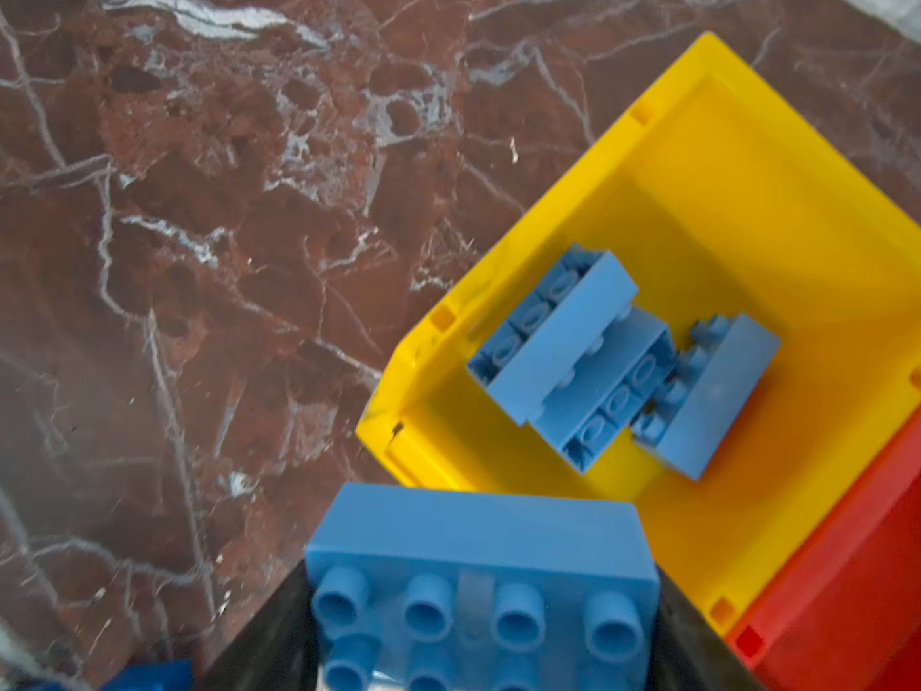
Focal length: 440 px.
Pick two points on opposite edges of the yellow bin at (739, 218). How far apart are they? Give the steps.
Physical size ≈ 12.1 cm
Opposite edges: (518, 222), (829, 509)
Size in pixels = √((829 − 518)² + (509 − 222)²) = 423 px
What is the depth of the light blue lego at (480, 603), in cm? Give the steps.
Physical size ≈ 6.0 cm
Opposite edges: (314, 592), (654, 616)
Size in pixels = √((654 − 314)² + (616 − 592)²) = 341 px
Distance = focal length × physical size / size in pixels = 440 × 6.0 / 341 = 7.7 cm
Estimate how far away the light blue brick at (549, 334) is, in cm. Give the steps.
Physical size ≈ 6.3 cm
Opposite edges: (494, 400), (615, 258)
Size in pixels = √((615 − 494)² + (400 − 258)²) = 187 px
Distance = focal length × physical size / size in pixels = 440 × 6.3 / 187 = 14.8 cm
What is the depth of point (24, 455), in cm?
21.6
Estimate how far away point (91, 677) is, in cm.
20.4
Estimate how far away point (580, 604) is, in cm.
7.8
